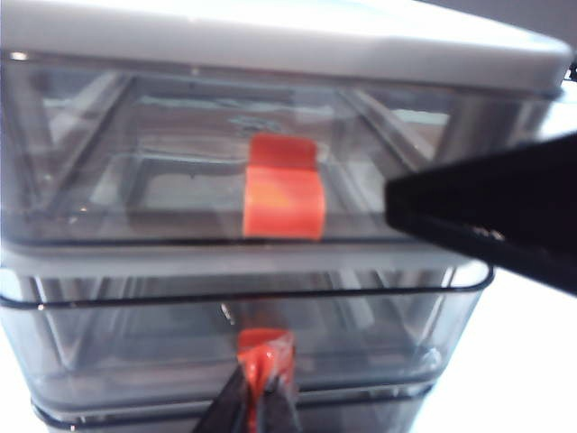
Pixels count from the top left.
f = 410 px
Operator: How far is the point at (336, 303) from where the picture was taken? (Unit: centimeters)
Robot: The point at (336, 303) sits about 12 cm away.
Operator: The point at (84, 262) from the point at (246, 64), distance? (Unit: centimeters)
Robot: Around 6 cm, point to point.
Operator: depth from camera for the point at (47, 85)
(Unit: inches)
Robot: Maybe 3 in.
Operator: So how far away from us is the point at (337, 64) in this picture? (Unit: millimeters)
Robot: Maybe 81 mm.
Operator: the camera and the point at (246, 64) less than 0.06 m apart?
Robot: No.
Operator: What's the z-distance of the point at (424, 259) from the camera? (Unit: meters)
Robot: The point at (424, 259) sits about 0.11 m away.
